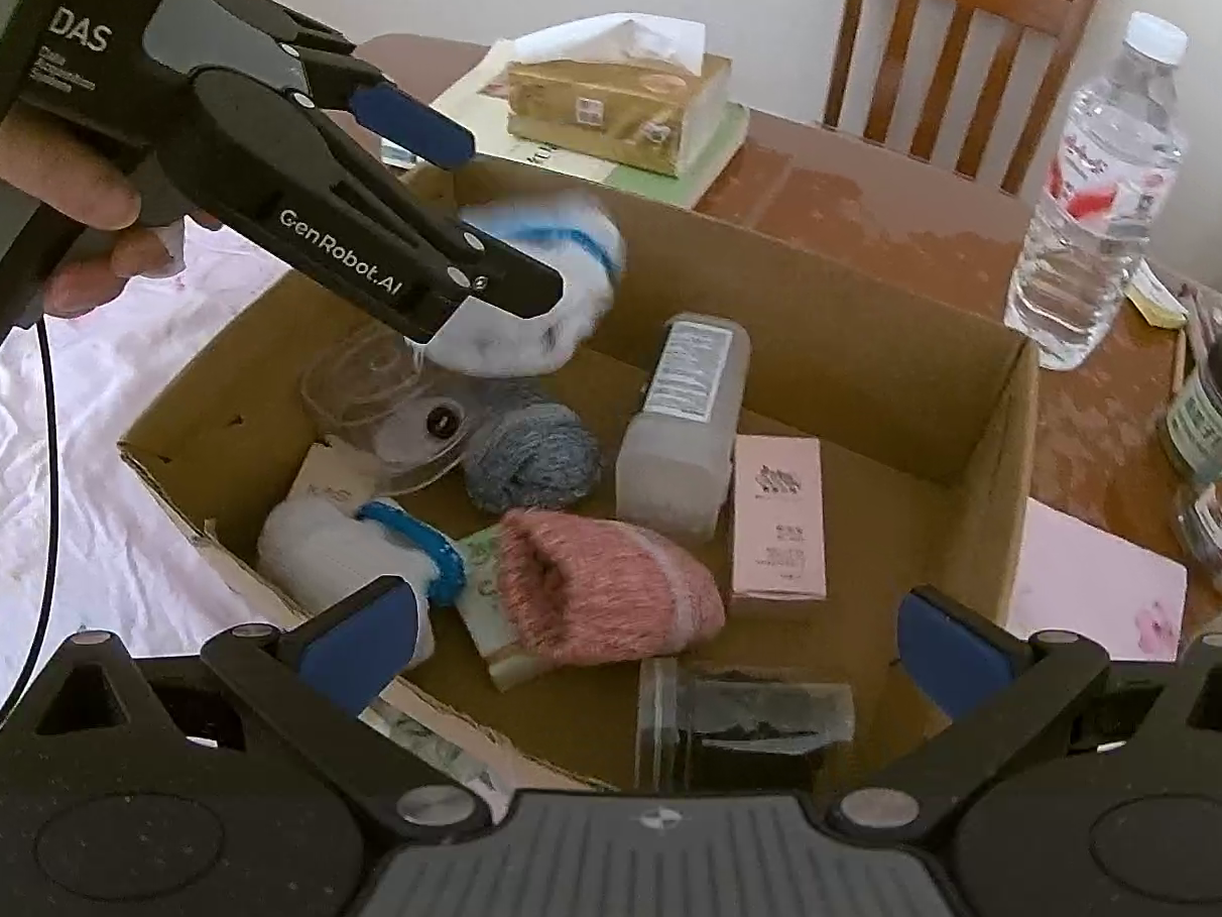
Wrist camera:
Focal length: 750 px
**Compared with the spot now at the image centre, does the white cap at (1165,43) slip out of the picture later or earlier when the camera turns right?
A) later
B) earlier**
A) later

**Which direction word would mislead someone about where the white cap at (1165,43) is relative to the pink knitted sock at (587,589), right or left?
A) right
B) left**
B) left

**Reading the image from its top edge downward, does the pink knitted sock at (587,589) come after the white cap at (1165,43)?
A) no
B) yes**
B) yes

